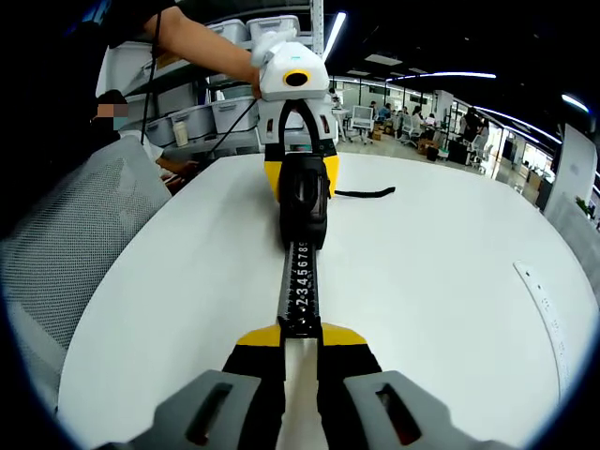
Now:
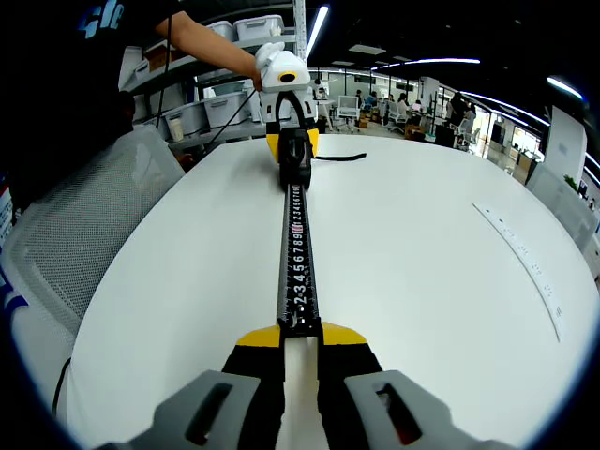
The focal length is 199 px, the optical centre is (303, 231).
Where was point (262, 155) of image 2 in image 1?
[263, 178]
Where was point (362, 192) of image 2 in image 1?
[393, 256]
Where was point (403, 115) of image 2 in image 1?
[417, 129]
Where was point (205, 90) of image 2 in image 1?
[217, 92]
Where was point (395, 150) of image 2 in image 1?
[423, 179]
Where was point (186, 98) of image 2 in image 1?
[196, 100]
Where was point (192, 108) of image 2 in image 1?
[199, 111]
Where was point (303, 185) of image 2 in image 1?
[313, 246]
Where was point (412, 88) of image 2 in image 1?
[425, 101]
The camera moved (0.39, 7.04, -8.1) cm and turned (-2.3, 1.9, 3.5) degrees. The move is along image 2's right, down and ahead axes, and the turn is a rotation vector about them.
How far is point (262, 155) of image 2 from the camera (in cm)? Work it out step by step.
In image 1: (263, 178)
Lens distortion: too large to triangulate
Depth ≈ 44.1 cm
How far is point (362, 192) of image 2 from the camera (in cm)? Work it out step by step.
In image 1: (393, 256)
Lens distortion: too large to triangulate
Depth ≈ 27.9 cm
